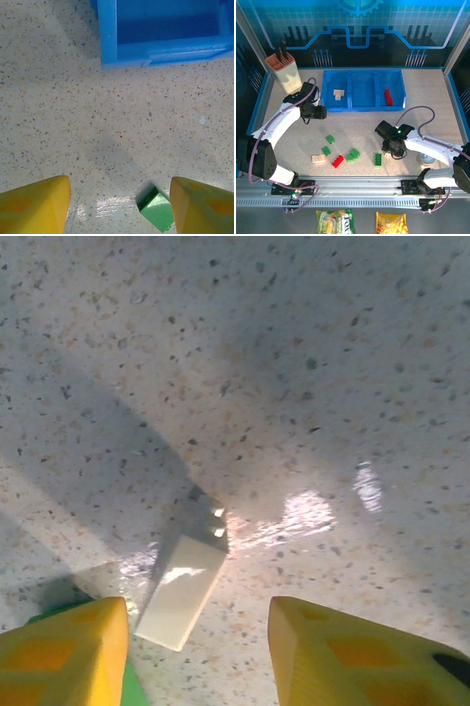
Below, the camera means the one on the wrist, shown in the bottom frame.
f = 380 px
tool tip to the cream lego seen at (x=182, y=601) along axis - 2.0 cm
side offset the cream lego seen at (x=182, y=601) - Left by 0.4 cm
